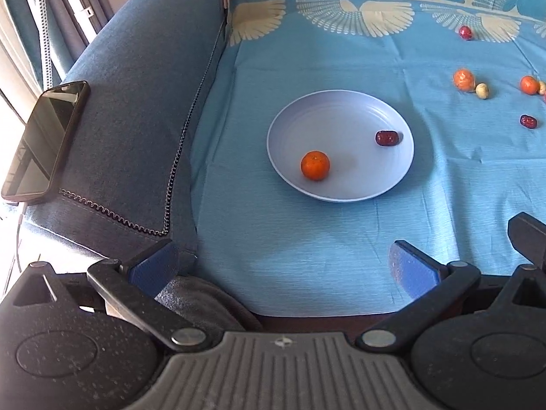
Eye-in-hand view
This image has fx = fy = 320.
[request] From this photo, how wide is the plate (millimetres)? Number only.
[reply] 200
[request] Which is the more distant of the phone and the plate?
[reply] plate
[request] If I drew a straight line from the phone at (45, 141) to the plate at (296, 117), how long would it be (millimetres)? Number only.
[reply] 337
